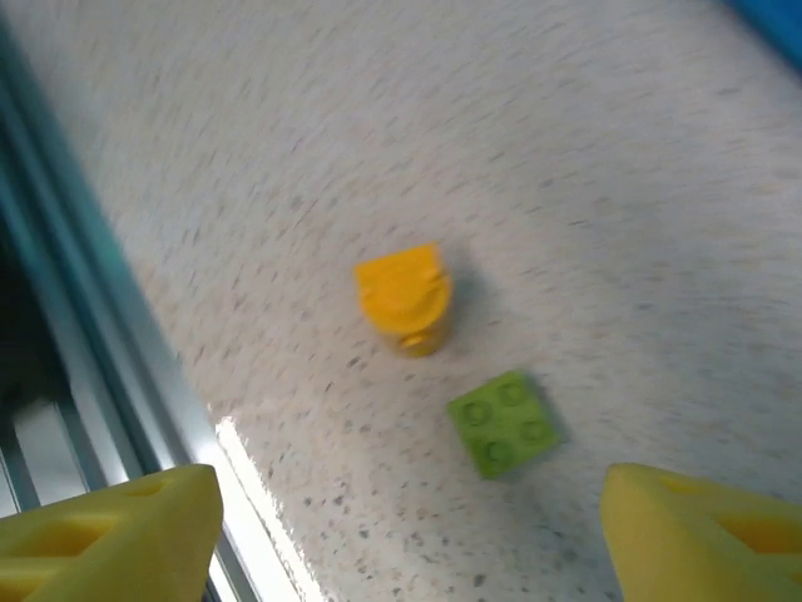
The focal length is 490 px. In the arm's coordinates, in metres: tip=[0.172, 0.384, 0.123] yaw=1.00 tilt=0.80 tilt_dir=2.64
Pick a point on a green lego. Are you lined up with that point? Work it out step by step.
Green lego: at (504, 423)
Where the gripper would land if lowered vertically: (431, 484)
Gap right in the picture ≈ 0.029 m
Gap up in the picture ≈ 0.022 m
Picture right, in the arm's axes = (cos(yaw), sin(yaw)) = (cos(1.00), sin(1.00)) = (0.540, 0.841)
Picture up, in the arm's axes = (-sin(yaw), cos(yaw)) = (-0.841, 0.540)
Move = gap right × picture right + gap up × picture up = 0.029 × (0.540, 0.841) + 0.022 × (-0.841, 0.540) = (-0.003, 0.036) m
New position = tip + move = (0.172, 0.384) + (-0.003, 0.036) = (0.169, 0.420) m
Distance to move = √((-0.003)² + 0.036²) = 0.036 m
Lined up (within 0.02 m)? 0.036 ≥ 0.02, so no
